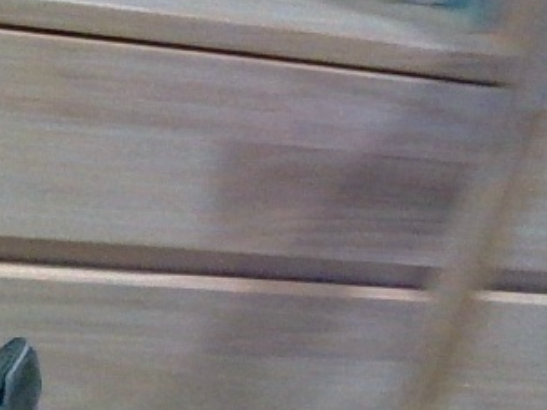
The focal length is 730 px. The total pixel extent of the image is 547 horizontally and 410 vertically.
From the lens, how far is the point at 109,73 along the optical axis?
378 millimetres

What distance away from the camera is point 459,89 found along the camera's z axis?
1.293ft

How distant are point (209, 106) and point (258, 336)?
0.16 metres

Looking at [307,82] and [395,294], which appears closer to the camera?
[307,82]

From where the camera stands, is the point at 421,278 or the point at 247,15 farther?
the point at 421,278

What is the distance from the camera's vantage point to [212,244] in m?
0.42

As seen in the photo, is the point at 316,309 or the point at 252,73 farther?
the point at 316,309

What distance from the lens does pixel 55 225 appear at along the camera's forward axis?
414 mm

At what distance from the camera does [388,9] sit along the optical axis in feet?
1.46

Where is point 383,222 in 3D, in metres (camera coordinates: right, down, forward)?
(0.065, 0.010, 0.431)

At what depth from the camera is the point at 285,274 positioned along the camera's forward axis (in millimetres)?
458

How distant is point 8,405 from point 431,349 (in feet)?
1.41

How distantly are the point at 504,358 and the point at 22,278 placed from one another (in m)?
0.32

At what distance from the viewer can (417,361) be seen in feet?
1.62

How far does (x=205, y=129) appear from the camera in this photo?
1.295ft

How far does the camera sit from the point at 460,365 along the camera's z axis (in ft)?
1.62

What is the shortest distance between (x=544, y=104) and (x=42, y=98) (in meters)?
0.27

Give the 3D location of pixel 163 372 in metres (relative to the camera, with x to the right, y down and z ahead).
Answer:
(-0.072, 0.111, 0.473)

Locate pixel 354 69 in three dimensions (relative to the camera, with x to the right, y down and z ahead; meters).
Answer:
(0.043, -0.072, 0.389)

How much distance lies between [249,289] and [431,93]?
16.1 cm
